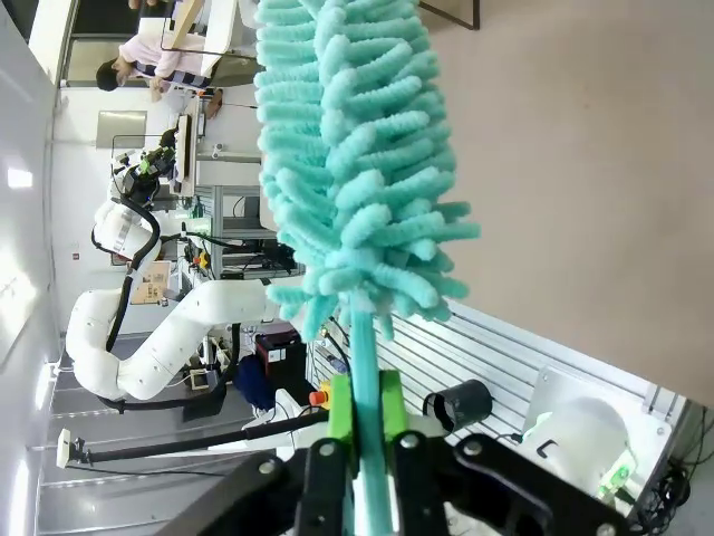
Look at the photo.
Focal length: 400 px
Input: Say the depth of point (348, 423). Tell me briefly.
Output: Depth: 113 millimeters.
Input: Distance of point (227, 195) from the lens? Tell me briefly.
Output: I'd say 2467 millimeters.
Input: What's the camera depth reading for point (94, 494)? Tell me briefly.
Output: Looks like 3061 millimeters.
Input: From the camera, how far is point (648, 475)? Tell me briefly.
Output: Looks like 400 millimeters.
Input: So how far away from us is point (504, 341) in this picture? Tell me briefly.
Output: 641 millimeters from the camera.
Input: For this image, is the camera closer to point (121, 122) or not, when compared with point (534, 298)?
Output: Nope
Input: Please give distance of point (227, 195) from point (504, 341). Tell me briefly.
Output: Estimated: 2216 millimeters.
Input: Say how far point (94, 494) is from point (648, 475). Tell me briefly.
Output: I'd say 4543 millimeters.
